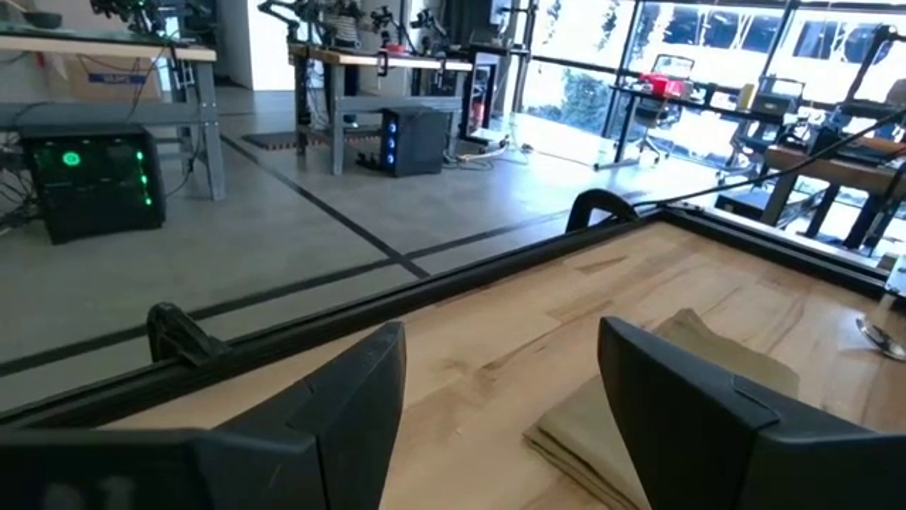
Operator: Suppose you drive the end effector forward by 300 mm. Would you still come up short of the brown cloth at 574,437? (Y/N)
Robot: N
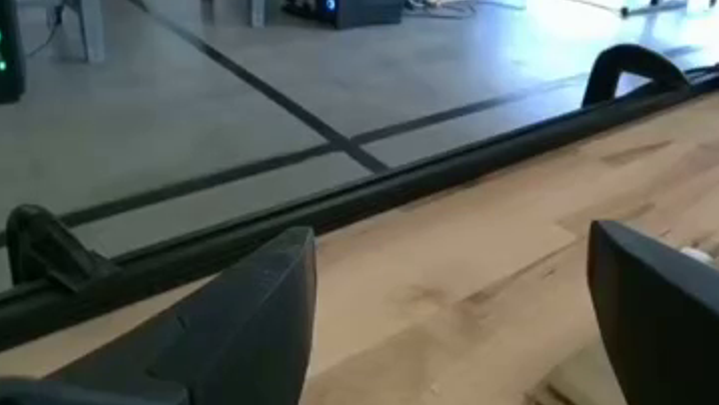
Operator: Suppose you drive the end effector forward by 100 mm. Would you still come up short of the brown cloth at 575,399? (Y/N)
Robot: Y
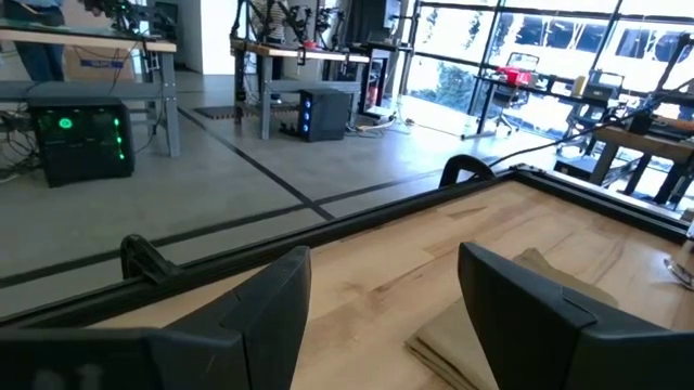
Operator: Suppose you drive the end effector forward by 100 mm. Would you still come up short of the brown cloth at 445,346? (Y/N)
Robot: Y
